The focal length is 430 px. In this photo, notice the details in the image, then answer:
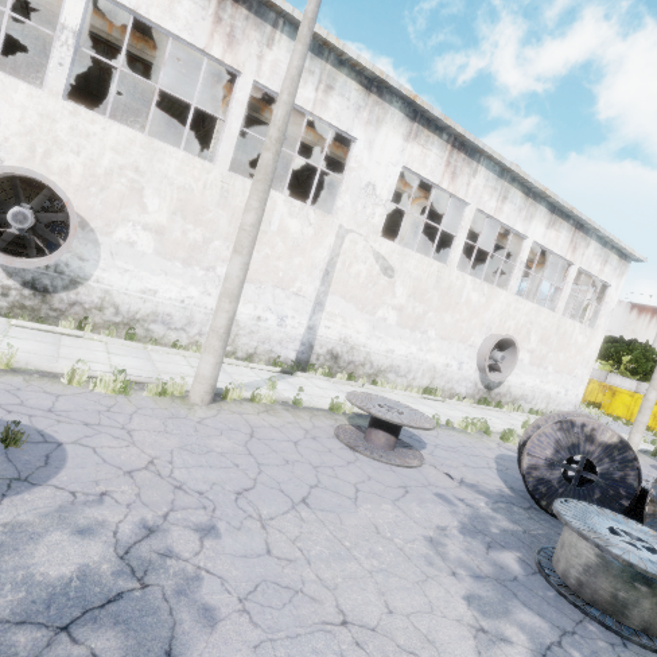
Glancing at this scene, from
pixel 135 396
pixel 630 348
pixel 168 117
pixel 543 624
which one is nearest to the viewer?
pixel 543 624

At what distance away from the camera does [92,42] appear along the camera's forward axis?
18717 mm

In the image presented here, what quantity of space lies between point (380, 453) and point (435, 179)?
36.8 ft

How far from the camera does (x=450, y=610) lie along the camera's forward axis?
4644mm

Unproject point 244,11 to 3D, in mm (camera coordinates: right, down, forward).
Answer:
(-2249, -8546, 11770)

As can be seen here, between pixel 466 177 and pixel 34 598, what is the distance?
17434 millimetres

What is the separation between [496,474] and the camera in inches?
397

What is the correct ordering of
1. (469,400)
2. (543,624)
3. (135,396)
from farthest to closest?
(469,400) → (135,396) → (543,624)

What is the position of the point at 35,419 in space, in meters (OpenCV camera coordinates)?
(-4.11, 1.28, 6.14)

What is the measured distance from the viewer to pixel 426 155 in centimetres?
1566

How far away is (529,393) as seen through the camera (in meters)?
22.1

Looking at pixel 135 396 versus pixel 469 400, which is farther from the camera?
pixel 469 400

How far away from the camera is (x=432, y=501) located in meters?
7.42

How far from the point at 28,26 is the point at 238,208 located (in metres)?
10.8

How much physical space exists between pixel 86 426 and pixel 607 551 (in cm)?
725

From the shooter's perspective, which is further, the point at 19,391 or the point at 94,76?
the point at 94,76

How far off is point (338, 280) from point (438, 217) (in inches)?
676

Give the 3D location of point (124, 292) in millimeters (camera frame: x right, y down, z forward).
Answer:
(-5526, -972, 11856)

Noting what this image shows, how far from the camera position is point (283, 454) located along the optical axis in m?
7.52

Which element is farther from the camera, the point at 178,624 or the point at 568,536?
the point at 568,536

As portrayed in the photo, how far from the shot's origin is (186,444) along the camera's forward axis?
6.75 meters

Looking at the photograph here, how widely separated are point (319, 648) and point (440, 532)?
326cm

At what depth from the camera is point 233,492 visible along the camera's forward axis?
18.9 ft
